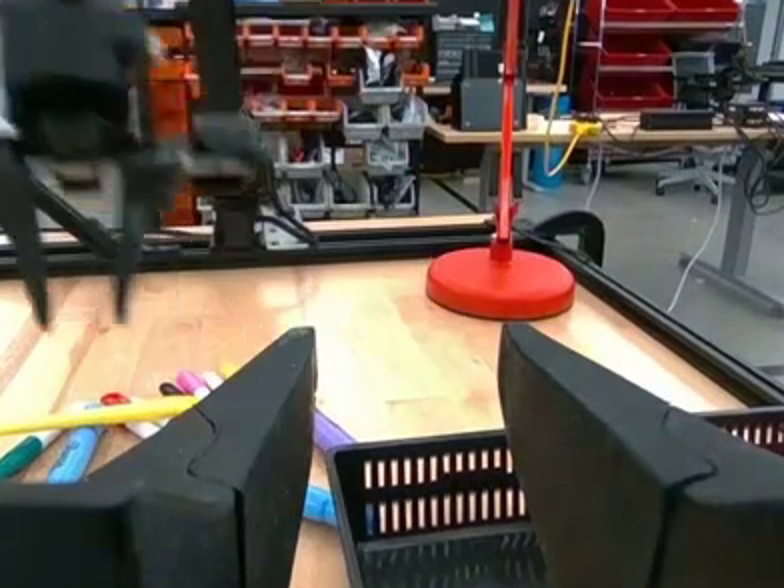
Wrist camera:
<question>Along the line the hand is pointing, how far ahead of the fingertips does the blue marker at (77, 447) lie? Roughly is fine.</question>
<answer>About 0.23m, forward only.</answer>
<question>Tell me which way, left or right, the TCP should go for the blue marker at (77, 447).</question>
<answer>It's left for the blue marker at (77, 447).</answer>
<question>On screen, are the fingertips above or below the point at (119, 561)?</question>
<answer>In the photo, the fingertips are above the point at (119, 561).</answer>
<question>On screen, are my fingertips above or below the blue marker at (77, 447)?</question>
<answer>In the photo, the fingertips are above the blue marker at (77, 447).</answer>
